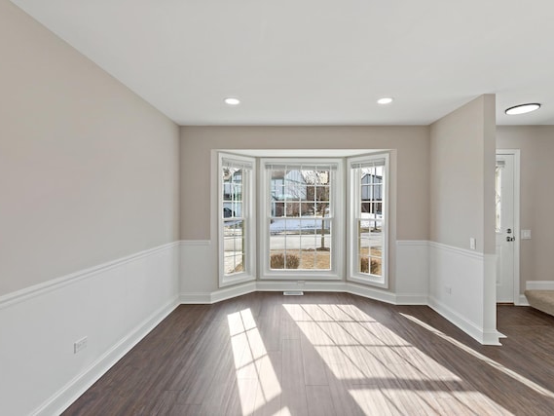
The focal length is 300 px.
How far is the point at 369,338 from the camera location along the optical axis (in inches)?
122

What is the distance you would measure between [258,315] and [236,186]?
1.92m

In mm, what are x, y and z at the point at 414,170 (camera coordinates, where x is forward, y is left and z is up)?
(4161, -1918, 532)

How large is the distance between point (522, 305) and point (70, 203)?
213 inches

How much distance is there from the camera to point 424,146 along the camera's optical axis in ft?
13.6

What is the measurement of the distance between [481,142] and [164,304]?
4.01 metres

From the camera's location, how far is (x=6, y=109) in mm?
1670

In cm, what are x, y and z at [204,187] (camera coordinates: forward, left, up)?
(423, 101, 29)

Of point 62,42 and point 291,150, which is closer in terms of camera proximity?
point 62,42

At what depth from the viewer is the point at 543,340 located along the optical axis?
10.0 ft

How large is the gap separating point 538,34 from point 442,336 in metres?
2.77

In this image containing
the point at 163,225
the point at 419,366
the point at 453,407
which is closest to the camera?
the point at 453,407

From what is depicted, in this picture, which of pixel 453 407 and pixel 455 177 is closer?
pixel 453 407

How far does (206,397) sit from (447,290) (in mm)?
3050

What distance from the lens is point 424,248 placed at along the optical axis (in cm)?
417

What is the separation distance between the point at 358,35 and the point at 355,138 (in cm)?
228

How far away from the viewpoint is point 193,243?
423cm

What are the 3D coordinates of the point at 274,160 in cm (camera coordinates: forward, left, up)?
(479, 4, 76)

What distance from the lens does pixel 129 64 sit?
2434mm

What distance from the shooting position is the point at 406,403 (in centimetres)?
210

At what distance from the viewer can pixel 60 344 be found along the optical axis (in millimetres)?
2065

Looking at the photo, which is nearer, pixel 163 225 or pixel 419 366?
pixel 419 366

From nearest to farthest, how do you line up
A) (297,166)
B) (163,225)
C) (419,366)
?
(419,366), (163,225), (297,166)
